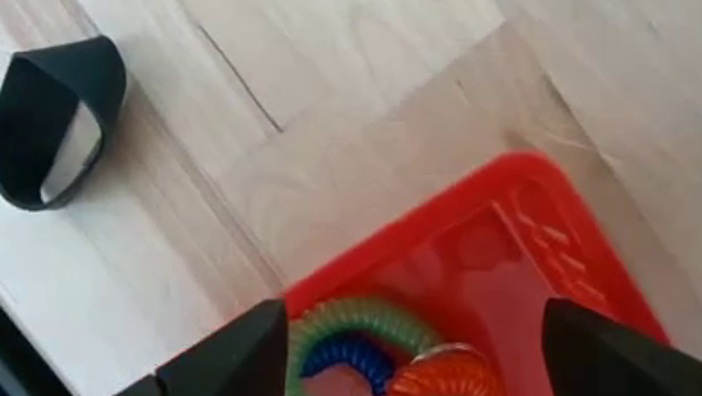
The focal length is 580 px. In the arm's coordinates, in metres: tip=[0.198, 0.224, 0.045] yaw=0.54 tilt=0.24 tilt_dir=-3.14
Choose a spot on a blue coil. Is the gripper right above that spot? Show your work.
Blue coil: pixel (348, 348)
Spot straight below the gripper: (447, 248)
Error right in the image ≈ -0.026 m
Error up in the image ≈ -0.028 m
Image right, in the arm's axes = (cos(yaw), sin(yaw)) = (cos(0.54), sin(0.54)) = (0.858, 0.514)
Image up, in the arm's axes = (-sin(yaw), cos(yaw)) = (-0.514, 0.858)
Move = error right × image right + error up × image up = -0.026 × (0.858, 0.514) + (-0.028) × (-0.514, 0.858) = (-0.008, -0.037) m
Goal = tip + move = (0.198, 0.224) + (-0.008, -0.037) = (0.190, 0.187) m
Distance to move = √((-0.008)² + (-0.037)²) = 0.038 m
Lined up (within 0.02 m)? 0.038 ≥ 0.02, so no
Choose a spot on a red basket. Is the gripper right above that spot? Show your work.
Red basket: pixel (496, 248)
Spot straight below the gripper: (447, 248)
Error right in the image ≈ 0.013 m
Error up in the image ≈ 0.000 m
Image right, in the arm's axes = (cos(yaw), sin(yaw)) = (cos(0.54), sin(0.54)) = (0.858, 0.514)
Image up, in the arm's axes = (-sin(yaw), cos(yaw)) = (-0.514, 0.858)
Move = error right × image right + error up × image up = 0.013 × (0.858, 0.514) + 0.000 × (-0.514, 0.858) = (0.011, 0.007) m
Goal = tip + move = (0.198, 0.224) + (0.011, 0.007) = (0.209, 0.231) m
Distance to move = √(0.011² + 0.007²) = 0.013 m
Lined up (within 0.02 m)? 0.013 < 0.02, so yes
